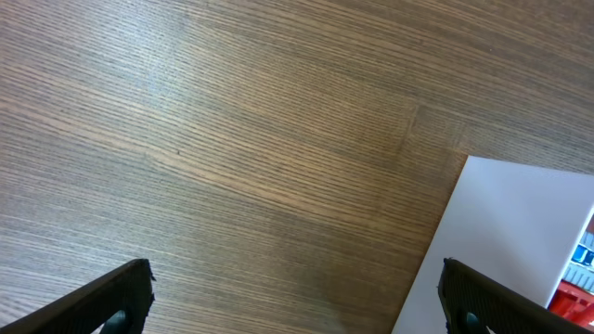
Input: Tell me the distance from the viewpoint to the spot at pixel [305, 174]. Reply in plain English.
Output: In this image, the depth of the spot at pixel [305, 174] is roughly 20.9 cm.
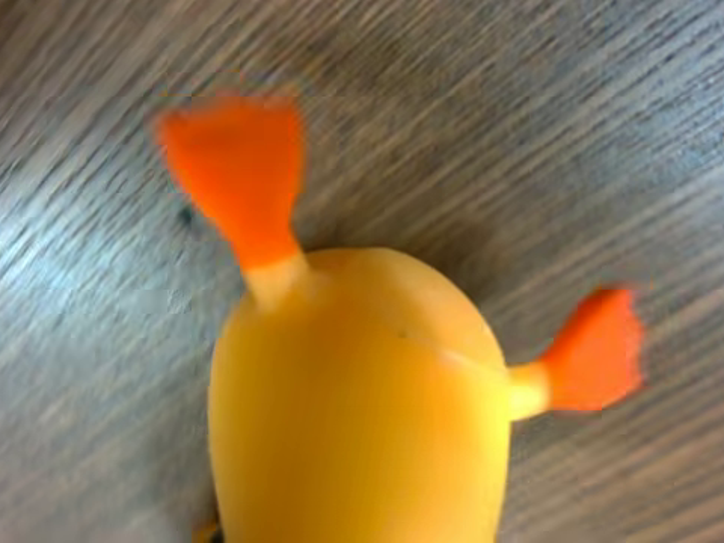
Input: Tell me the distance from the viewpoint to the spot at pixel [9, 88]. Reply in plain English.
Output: In this image, the depth of the spot at pixel [9, 88] is roughly 7.0 cm.
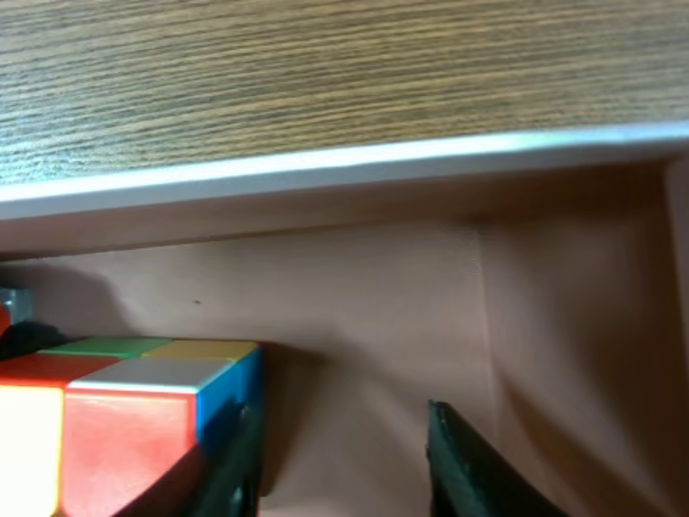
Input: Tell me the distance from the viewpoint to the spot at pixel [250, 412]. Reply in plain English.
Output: In this image, the depth of the spot at pixel [250, 412] is roughly 8.5 cm.
